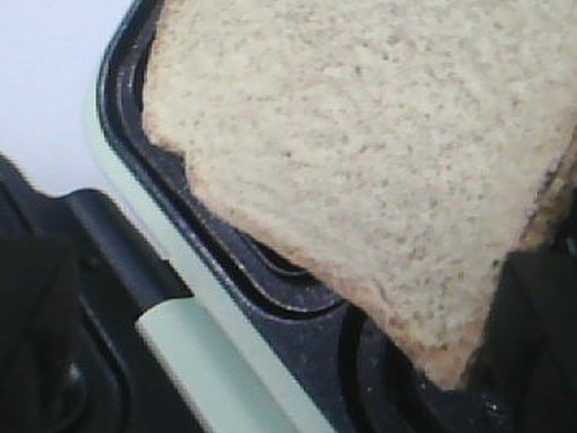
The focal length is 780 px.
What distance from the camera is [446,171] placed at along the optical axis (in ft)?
0.550

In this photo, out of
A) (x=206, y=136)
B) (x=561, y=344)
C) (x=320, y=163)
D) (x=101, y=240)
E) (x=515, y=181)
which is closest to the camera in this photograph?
(x=561, y=344)

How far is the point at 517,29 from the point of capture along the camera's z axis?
15.9cm

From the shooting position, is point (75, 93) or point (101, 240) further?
point (75, 93)

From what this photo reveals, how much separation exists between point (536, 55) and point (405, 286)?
0.056 meters

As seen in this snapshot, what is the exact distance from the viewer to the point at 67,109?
1.175ft

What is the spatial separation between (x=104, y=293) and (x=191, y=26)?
7.9 centimetres

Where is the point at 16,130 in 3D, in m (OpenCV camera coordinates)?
(-0.133, -0.042, 0.380)

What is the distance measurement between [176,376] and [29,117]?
0.710 ft

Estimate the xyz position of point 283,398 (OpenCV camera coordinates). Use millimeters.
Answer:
(-1, 45, 205)

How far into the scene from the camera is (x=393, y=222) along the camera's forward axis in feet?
0.572

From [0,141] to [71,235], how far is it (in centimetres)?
18.0

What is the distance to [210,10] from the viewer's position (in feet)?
0.720

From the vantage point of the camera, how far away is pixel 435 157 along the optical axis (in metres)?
0.169

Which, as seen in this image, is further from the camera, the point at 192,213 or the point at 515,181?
the point at 192,213

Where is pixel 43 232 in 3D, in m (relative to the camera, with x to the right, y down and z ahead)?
(-0.070, 0.004, 0.227)

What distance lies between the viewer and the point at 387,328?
17.3 cm

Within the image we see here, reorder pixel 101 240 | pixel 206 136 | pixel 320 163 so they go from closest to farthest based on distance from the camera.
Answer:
pixel 320 163 < pixel 206 136 < pixel 101 240

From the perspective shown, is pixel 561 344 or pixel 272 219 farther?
pixel 272 219

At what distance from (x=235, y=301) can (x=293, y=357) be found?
0.023m

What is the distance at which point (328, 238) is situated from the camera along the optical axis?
7.26 inches

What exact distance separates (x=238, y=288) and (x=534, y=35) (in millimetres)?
104

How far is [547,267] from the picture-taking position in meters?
0.104
